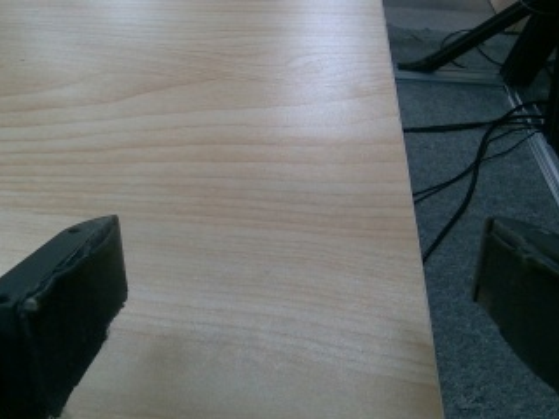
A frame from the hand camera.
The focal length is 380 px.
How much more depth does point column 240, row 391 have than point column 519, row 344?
Just about 0.023 meters.

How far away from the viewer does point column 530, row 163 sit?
Roughly 1.057 meters from the viewpoint.

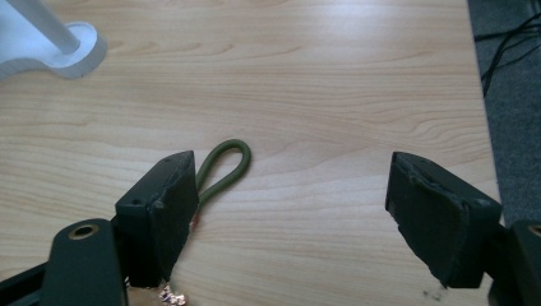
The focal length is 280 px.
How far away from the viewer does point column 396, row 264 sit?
Roughly 0.180 meters from the viewpoint.

